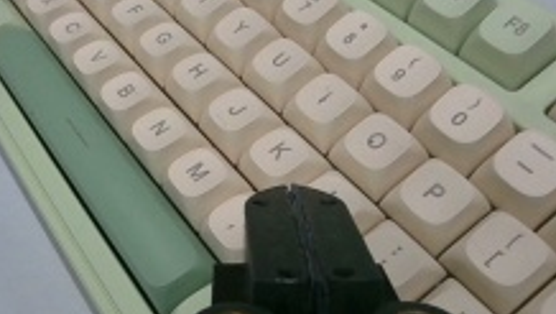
How far does the camera sit from the keyboard at x=314, y=54 in millimetres?
Answer: Approximately 163 mm.
how much farther is the spot at x=503, y=70 compared to the spot at x=261, y=220
Use millimetres.
Answer: Approximately 54 mm.
Find the real distance, not the image one, between the keyboard at x=314, y=54 and the spot at x=154, y=29. Use millimetres.
Answer: Approximately 52 mm.
If I'm looking through this camera, how far away is the spot at x=457, y=220 in millimetres?
Answer: Approximately 124 mm.
